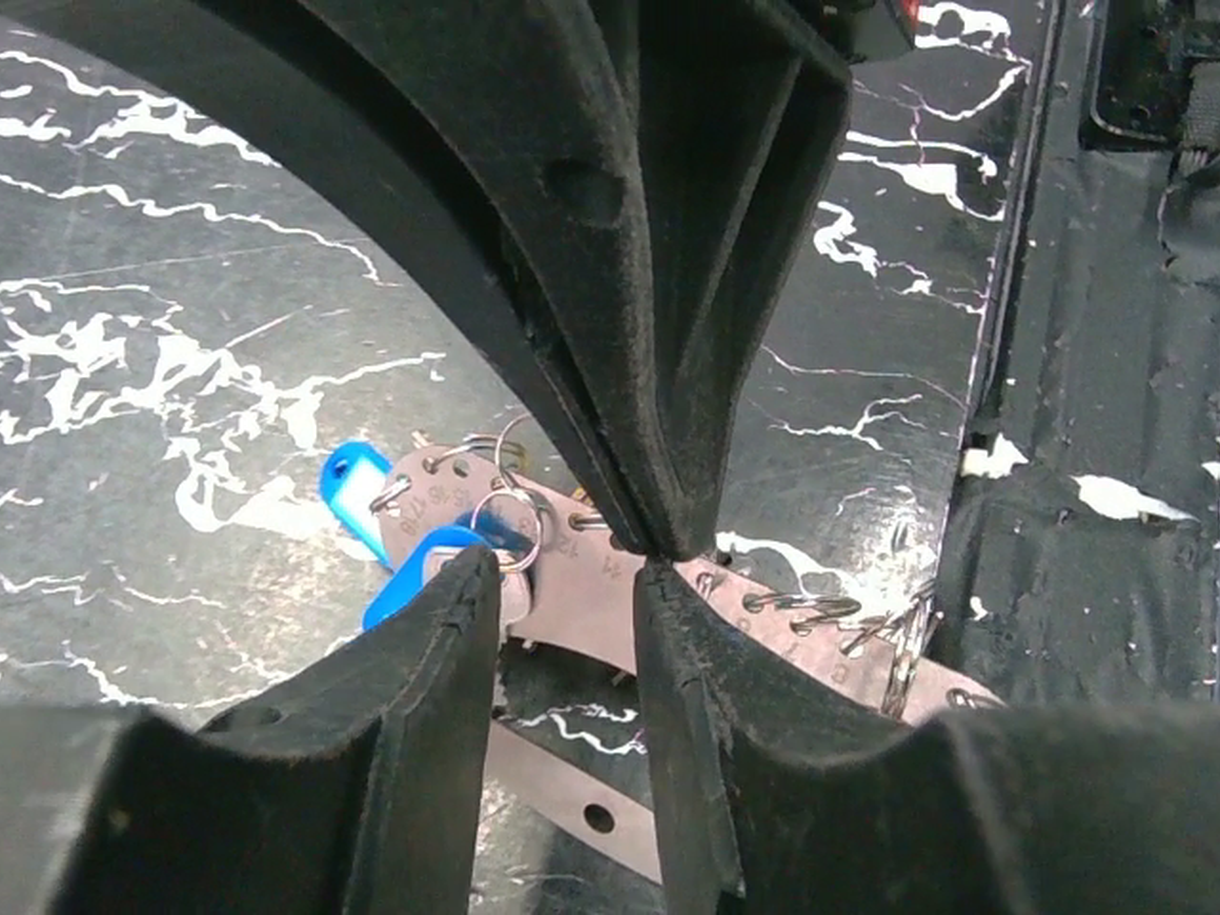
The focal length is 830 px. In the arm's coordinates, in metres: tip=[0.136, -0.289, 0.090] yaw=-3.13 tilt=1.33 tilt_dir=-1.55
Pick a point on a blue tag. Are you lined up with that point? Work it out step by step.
Blue tag: pixel (357, 467)
Where the gripper would land if it went straight down: (574, 614)
Gap right in the picture ≈ -0.065 m
Gap up in the picture ≈ 0.055 m
Picture right, in the arm's axes = (cos(yaw), sin(yaw)) = (cos(-3.13), sin(-3.13)) = (-1.000, -0.012)
Picture up, in the arm's axes = (-sin(yaw), cos(yaw)) = (0.012, -1.000)
Move = gap right × picture right + gap up × picture up = -0.065 × (-1.000, -0.012) + 0.055 × (0.012, -1.000) = (0.066, -0.054) m
Target = tip + move = (0.136, -0.289) + (0.066, -0.054) = (0.202, -0.343) m
Length of the move = √(0.066² + (-0.054)²) = 0.085 m
Lined up (within 0.02 m)? 0.085 ≥ 0.02, so no
